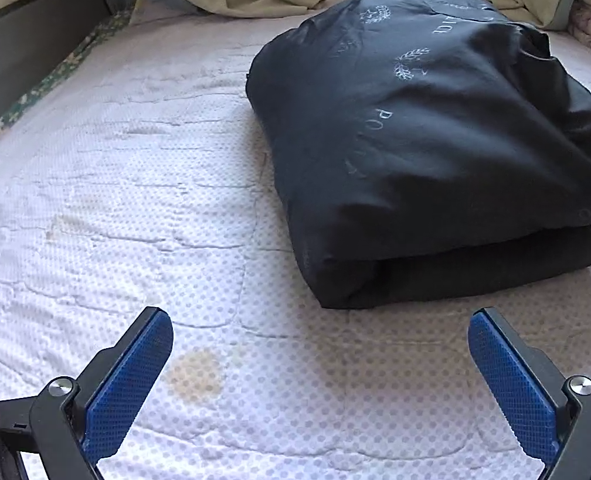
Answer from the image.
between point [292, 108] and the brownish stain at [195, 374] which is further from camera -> Point [292, 108].
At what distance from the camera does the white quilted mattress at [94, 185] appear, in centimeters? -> 36.6 centimeters.
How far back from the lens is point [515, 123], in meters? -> 0.167 meters.
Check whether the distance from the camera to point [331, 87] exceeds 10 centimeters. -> Yes.
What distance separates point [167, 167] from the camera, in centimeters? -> 37.2 centimeters.
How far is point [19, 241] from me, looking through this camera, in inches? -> 12.4 inches.
